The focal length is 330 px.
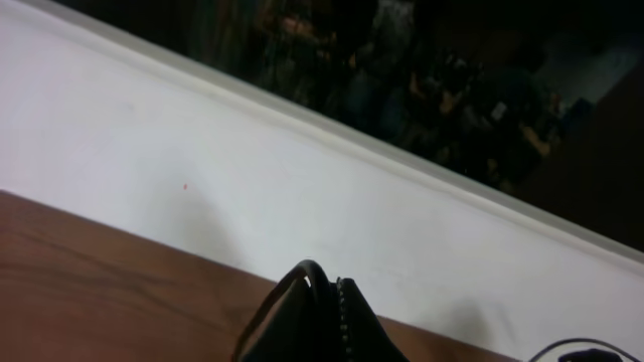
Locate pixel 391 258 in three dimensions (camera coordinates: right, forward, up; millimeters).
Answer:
(135, 656, -155)

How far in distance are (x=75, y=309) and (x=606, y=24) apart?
6.265 feet

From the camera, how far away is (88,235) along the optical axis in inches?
24.64

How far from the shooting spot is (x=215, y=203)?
0.607 m

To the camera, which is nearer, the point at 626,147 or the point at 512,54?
the point at 626,147

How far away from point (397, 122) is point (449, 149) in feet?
0.959

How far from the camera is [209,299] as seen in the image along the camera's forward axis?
62.6cm

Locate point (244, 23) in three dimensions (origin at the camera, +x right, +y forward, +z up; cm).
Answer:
(-31.5, 127.5, 62.0)

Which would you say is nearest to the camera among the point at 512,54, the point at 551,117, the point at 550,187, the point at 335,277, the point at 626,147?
the point at 335,277

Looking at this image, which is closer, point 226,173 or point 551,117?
point 226,173

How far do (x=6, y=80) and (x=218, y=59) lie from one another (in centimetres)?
80.9

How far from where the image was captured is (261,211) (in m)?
0.610

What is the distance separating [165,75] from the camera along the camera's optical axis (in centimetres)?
48.3

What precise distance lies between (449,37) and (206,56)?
0.983m

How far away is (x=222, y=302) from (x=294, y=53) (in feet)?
3.544

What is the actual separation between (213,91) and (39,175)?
0.396 m

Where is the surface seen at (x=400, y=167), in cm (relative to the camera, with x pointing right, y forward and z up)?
(12.6, 54.1, 2.3)

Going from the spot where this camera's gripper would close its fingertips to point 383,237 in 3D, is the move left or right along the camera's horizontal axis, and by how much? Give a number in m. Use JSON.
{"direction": "right", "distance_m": 0.115}

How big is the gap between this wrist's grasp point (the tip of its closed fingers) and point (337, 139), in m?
0.439

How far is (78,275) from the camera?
564 millimetres

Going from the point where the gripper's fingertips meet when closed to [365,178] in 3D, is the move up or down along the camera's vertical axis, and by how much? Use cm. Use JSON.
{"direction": "up", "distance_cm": 3.9}

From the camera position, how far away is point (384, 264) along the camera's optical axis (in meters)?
0.666

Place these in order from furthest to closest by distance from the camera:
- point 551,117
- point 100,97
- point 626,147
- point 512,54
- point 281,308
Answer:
point 551,117, point 512,54, point 626,147, point 100,97, point 281,308

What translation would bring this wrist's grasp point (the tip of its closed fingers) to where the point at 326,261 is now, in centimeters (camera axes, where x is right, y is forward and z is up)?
(0.5, 57.6, -13.1)

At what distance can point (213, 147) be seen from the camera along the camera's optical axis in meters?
0.543

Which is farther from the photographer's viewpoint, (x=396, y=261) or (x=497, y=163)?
(x=497, y=163)

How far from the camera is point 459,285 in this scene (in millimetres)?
686
